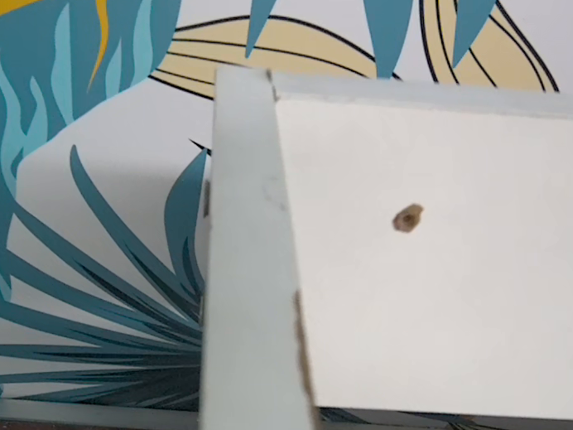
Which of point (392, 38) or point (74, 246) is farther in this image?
point (74, 246)

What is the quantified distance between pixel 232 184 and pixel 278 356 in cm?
3.0

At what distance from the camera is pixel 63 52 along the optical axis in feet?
1.09

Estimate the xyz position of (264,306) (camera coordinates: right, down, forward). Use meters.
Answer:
(-0.003, 0.010, 0.064)

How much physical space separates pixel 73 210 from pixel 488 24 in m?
0.28

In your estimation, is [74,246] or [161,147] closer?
[161,147]

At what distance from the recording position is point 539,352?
14.8 cm

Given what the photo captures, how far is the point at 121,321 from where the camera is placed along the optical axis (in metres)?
0.44

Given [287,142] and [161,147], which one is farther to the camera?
[161,147]

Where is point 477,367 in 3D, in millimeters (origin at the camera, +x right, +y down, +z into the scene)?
(49, 38, 149)

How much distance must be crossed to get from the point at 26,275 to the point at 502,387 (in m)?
0.36

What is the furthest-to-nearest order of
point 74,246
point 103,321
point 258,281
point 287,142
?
1. point 103,321
2. point 74,246
3. point 287,142
4. point 258,281

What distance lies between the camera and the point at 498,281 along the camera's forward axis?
13.4 cm

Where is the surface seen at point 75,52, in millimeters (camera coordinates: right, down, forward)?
(-126, -89, 332)

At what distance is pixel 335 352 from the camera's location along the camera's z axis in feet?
0.46

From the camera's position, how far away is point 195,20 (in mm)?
331

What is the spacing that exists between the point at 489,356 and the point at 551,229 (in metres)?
0.04

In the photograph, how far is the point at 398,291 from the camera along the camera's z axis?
5.21 inches

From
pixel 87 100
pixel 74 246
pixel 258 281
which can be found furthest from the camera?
pixel 74 246

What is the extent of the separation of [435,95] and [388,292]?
0.139 ft

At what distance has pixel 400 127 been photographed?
4.36 inches

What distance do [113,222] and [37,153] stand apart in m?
0.07

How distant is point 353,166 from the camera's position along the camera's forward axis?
0.11 metres
